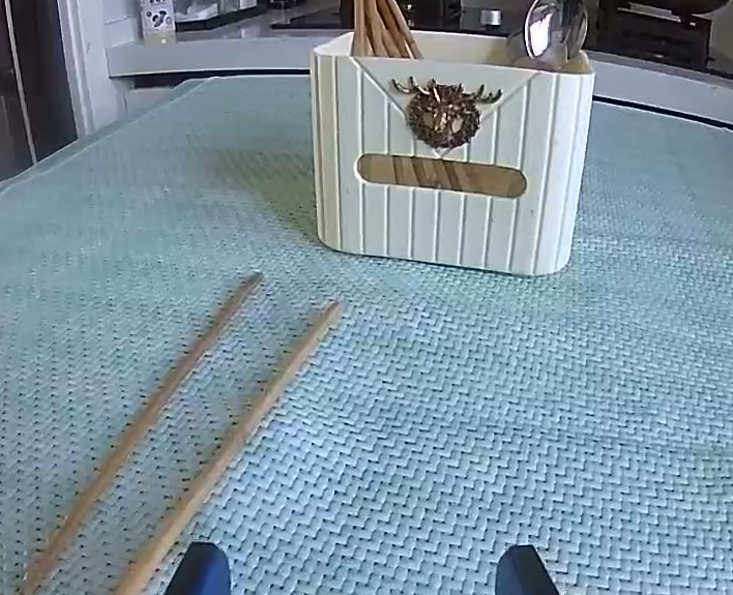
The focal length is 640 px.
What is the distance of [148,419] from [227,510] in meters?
0.067

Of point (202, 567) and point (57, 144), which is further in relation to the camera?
point (57, 144)

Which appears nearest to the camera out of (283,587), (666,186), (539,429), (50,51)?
(283,587)

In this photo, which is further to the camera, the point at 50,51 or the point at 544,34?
the point at 50,51

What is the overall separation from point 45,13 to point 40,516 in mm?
879

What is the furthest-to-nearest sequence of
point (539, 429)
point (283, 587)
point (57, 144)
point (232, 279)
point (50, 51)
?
point (57, 144)
point (50, 51)
point (232, 279)
point (539, 429)
point (283, 587)

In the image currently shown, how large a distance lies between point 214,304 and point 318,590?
0.195 meters

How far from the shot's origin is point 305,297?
0.346m

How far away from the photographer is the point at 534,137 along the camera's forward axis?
32.6 cm

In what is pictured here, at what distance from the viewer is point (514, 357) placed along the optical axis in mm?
300

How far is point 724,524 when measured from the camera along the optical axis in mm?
210

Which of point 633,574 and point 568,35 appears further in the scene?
point 568,35

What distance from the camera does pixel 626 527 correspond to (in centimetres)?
21.3

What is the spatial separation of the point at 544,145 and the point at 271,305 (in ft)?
0.563

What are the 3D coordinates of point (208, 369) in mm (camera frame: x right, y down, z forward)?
(-76, 34, 297)

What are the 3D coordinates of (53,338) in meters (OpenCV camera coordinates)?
(-0.174, 0.019, 0.324)

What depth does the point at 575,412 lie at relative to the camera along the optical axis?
10.66 inches

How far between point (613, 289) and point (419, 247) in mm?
118

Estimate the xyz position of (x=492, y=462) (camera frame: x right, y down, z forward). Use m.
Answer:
(0.050, 0.065, 0.244)

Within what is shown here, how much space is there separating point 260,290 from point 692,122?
622 millimetres

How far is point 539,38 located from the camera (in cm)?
38.7

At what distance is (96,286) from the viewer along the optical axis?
37.0cm

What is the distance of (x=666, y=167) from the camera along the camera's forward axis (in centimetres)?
56.9
